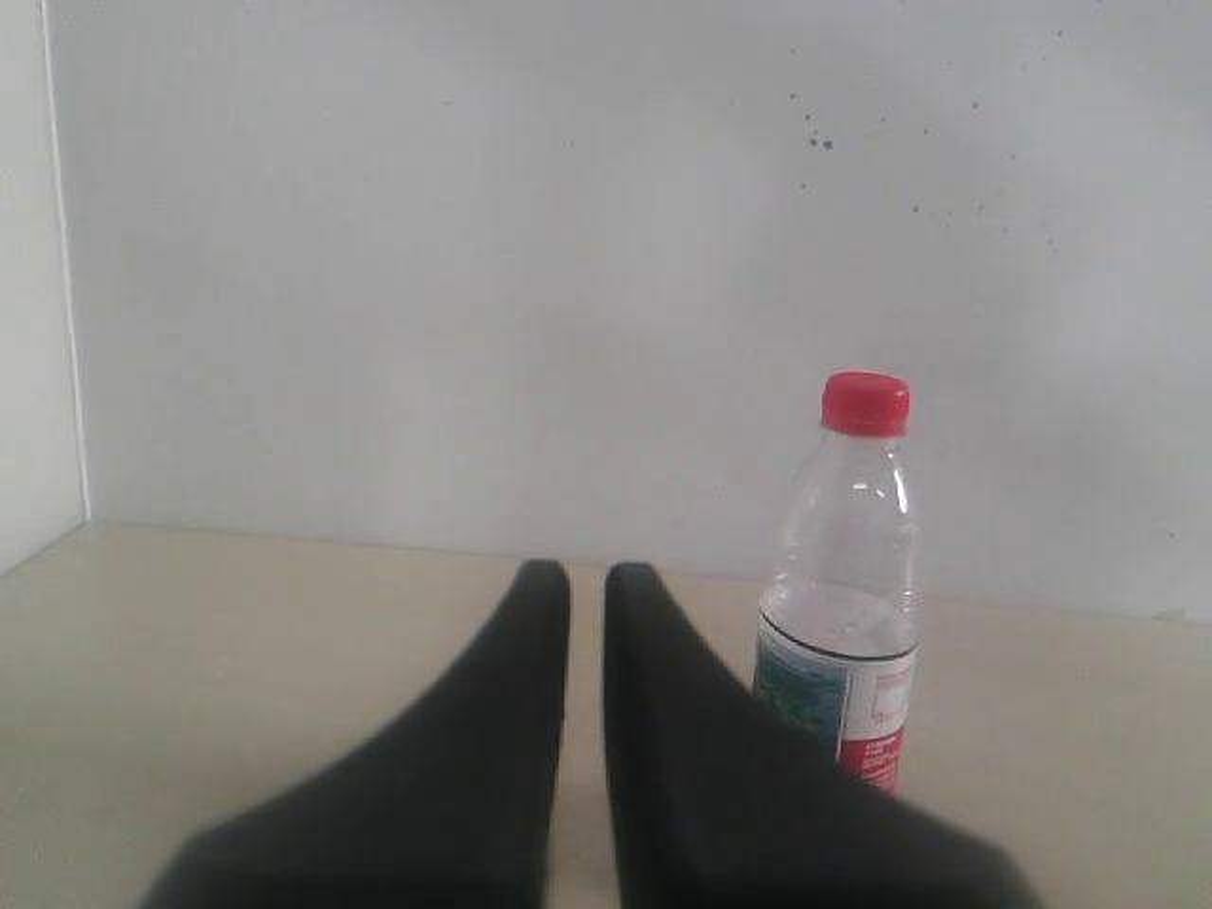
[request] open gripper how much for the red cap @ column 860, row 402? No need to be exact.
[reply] Roughly 3 cm
